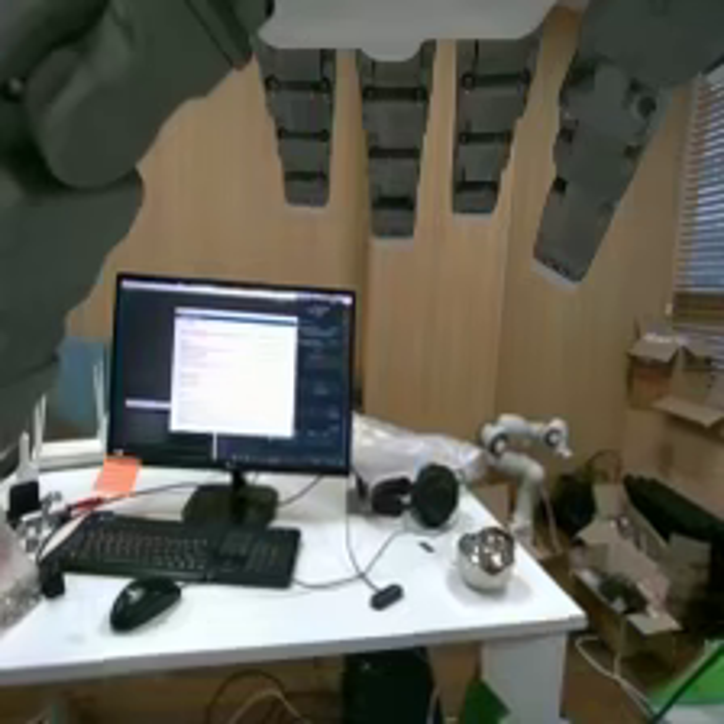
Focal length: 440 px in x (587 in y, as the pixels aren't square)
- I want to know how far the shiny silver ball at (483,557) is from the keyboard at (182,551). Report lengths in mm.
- Around 575 millimetres.
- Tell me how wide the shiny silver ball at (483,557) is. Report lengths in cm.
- Around 10.6 centimetres.
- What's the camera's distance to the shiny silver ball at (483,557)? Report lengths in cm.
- Around 84.7 centimetres.
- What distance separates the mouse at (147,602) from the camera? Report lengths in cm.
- Around 69.0 centimetres.
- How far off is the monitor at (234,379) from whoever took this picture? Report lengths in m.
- Around 1.008 metres.
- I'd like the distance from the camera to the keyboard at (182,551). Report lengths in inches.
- Around 33.1 inches.
